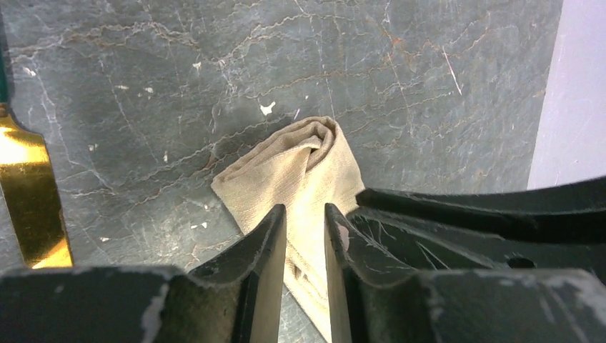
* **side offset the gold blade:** Left 10.5cm.
